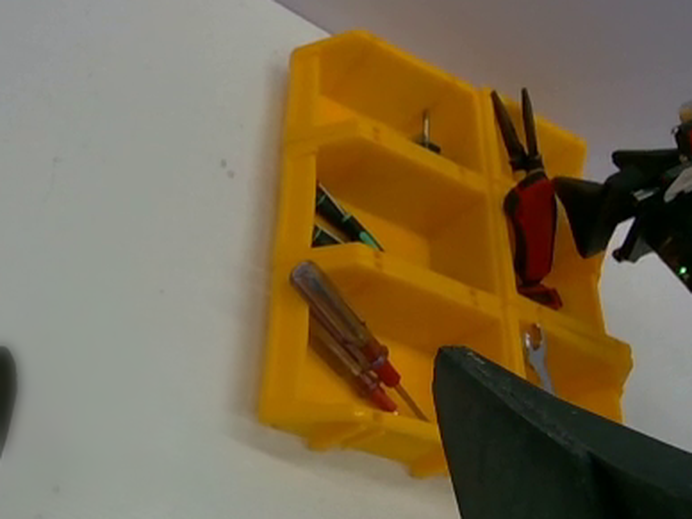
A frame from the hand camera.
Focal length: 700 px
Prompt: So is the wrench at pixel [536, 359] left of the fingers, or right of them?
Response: Right, no doubt.

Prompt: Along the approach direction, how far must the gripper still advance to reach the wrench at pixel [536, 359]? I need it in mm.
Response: 203mm ahead.

